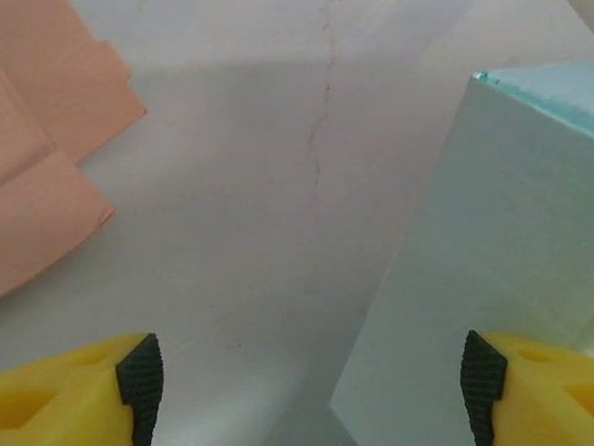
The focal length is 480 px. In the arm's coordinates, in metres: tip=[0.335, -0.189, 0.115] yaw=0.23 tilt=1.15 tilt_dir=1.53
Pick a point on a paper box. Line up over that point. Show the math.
Paper box: pixel (552, 230)
Going straight down, the gripper lands at: (170, 428)
Offset right in the picture ≈ 0.030 m
Offset up in the picture ≈ 0.017 m
Picture right, in the arm's axes = (cos(yaw), sin(yaw)) = (cos(0.23), sin(0.23)) = (0.974, 0.228)
Picture up, in the arm's axes = (-sin(yaw), cos(yaw)) = (-0.228, 0.974)
Move = offset right * picture right + offset up * picture up = 0.030 * (0.974, 0.228) + 0.017 * (-0.228, 0.974) = (0.025, 0.023) m
Goal = tip + move = (0.335, -0.189) + (0.025, 0.023) = (0.360, -0.166) m
Distance to move = sqrt(0.025^2 + 0.023^2) = 0.034 m
Already lined up (within 0.02 m)? 0.034 >= 0.02, so no
